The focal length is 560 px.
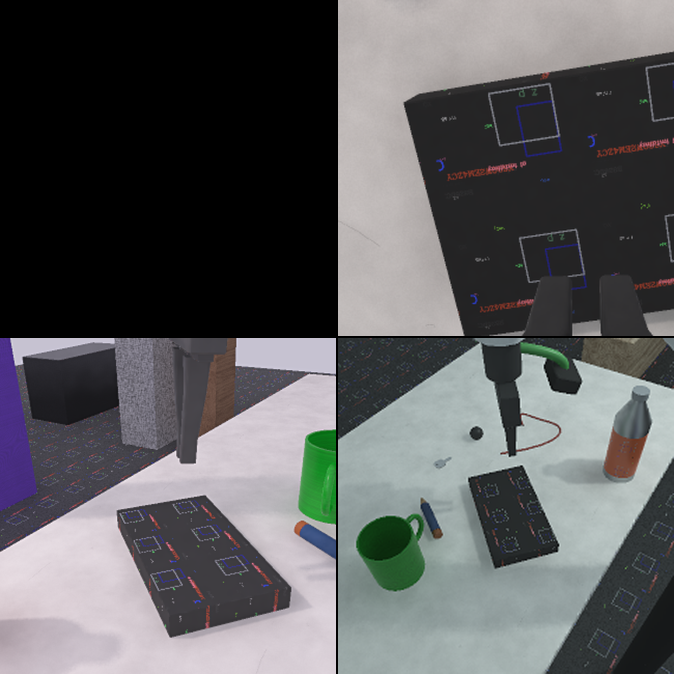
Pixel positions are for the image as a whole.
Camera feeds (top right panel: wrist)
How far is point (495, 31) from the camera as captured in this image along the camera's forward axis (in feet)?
0.856

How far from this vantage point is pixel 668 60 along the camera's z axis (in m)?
0.229

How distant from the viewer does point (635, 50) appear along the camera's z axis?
10.01 inches

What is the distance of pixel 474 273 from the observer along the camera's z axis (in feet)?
0.886

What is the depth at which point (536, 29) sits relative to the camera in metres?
0.258

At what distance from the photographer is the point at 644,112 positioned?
0.777 feet

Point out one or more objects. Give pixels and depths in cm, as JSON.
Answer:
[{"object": "box", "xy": [669, 175], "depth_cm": 24.3}]

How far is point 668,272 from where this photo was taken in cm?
25.7
